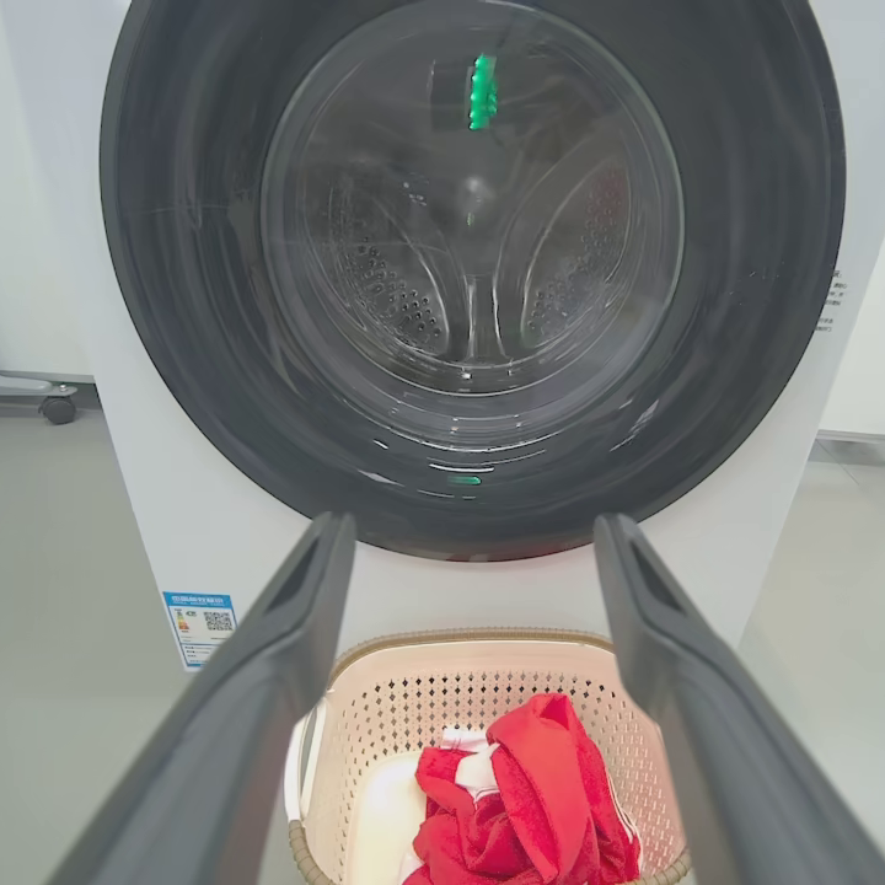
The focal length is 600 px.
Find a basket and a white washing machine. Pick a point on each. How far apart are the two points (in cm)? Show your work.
Basket: pixel (422, 684), depth ≈ 52.6 cm
White washing machine: pixel (482, 223), depth ≈ 44.2 cm
Difference in the image plane ≈ 37.7 cm
Depth difference = 52.6 - 44.2 = 8.4 cm
Total distance = √(difference in the image plane² + depth difference²) = √(37.7² + 8.4²) = 38.6 cm
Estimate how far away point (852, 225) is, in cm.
39.8
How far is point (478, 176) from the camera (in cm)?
42.4
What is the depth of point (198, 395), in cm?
42.3
